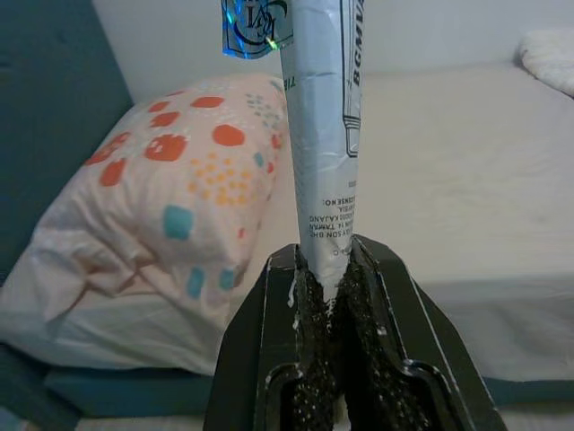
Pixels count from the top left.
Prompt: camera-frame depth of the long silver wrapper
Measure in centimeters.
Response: The long silver wrapper sits about 7.1 cm away.

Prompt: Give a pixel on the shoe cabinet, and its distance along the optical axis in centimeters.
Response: The camera can't see the shoe cabinet from here.

